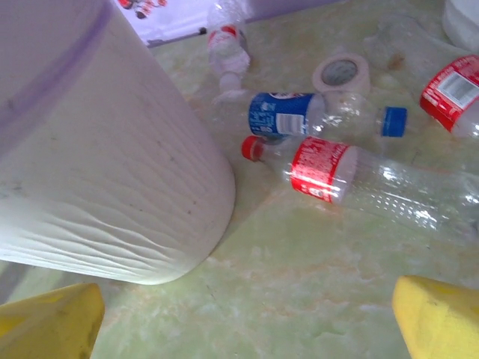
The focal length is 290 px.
- the tape roll width (real): 6.6 cm
- camera range to the tape roll: 35.5 cm
